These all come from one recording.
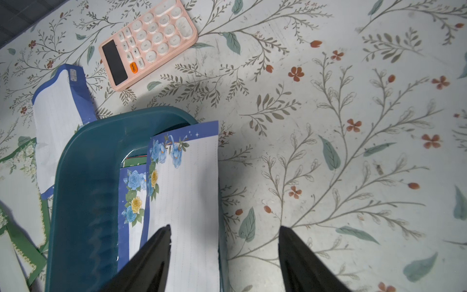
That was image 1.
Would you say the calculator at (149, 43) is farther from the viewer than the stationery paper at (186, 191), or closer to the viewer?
farther

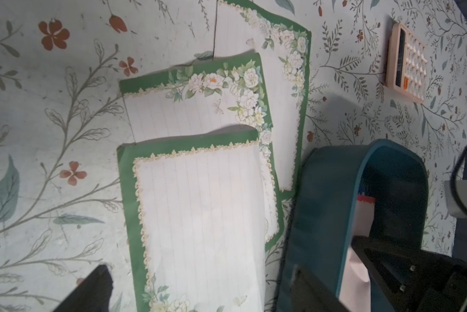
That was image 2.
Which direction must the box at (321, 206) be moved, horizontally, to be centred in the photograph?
left

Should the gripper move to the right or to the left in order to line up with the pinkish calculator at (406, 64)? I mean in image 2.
right

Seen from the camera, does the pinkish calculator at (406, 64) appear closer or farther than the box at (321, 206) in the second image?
farther

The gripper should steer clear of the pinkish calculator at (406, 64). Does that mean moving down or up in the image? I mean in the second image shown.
down

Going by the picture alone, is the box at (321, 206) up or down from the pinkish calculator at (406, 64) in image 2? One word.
down

